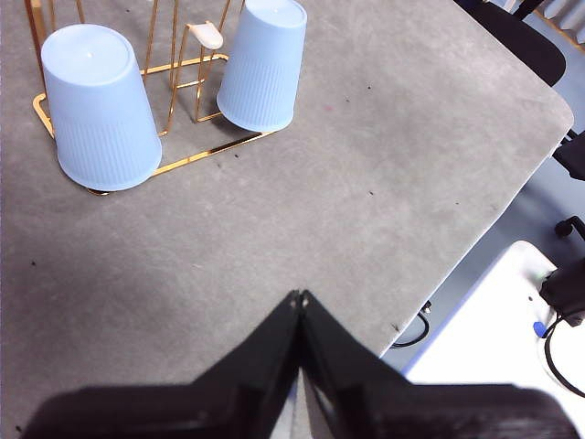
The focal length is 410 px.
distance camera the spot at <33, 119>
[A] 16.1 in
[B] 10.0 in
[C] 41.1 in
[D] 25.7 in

A

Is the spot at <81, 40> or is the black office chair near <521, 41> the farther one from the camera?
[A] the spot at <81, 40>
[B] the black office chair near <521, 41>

B

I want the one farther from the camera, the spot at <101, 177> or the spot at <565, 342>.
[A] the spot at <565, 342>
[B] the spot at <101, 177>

A

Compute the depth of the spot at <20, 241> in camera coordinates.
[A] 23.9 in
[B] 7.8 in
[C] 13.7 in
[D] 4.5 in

C

